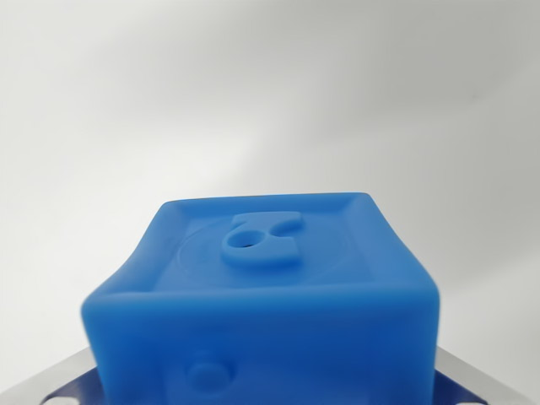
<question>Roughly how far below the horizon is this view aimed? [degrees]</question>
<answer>About 73°.</answer>
